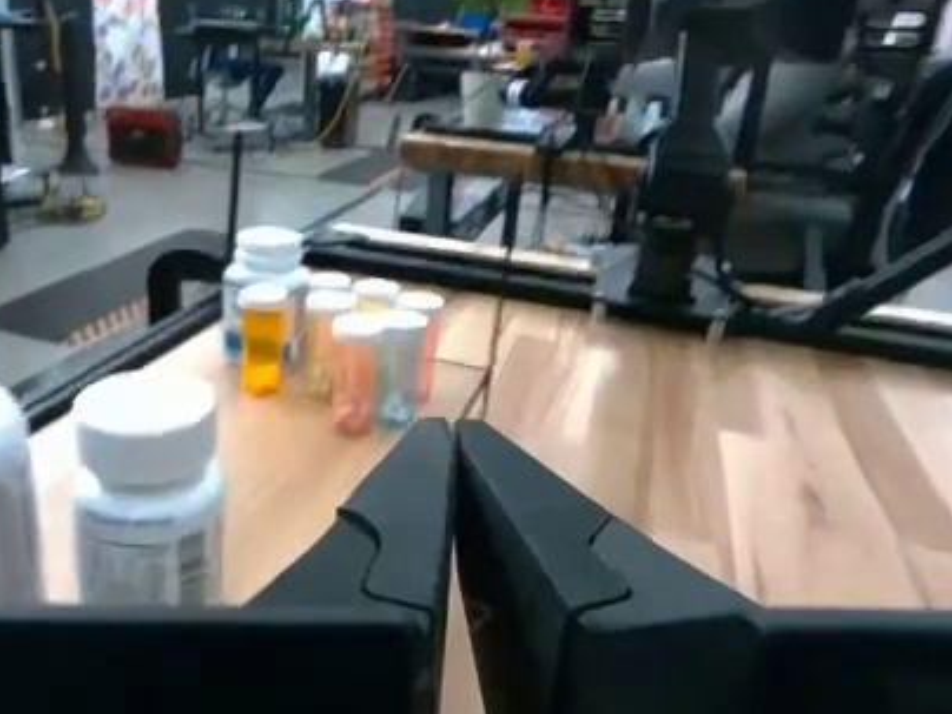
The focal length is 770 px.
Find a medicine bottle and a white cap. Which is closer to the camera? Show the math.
Medicine bottle: pixel (265, 307), depth: about 44.3 cm
White cap: pixel (144, 413), depth: about 25.3 cm
Depths: 25.3 < 44.3
Answer: white cap
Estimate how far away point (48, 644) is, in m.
0.03
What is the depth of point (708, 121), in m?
0.65
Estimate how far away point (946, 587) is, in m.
0.40
